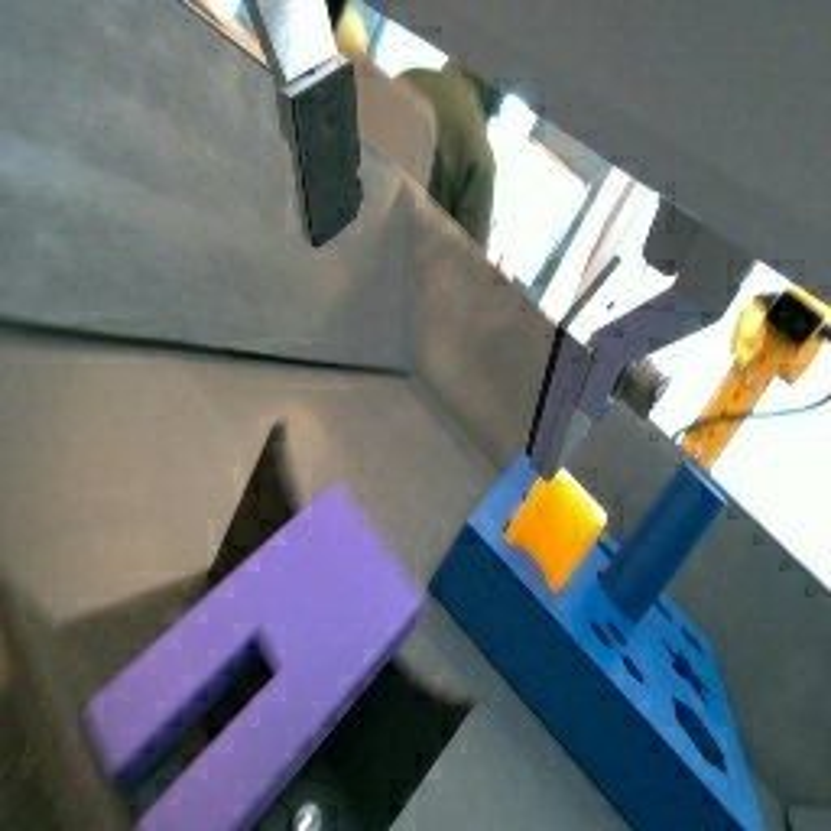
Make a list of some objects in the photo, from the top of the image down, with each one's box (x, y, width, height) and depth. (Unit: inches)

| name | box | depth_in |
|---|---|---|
| blue shape sorter box | [432, 458, 331, 373] | 12.4 |
| blue cylinder | [601, 464, 126, 159] | 14.9 |
| yellow block | [503, 471, 104, 120] | 14.1 |
| purple block | [84, 487, 338, 344] | 7.1 |

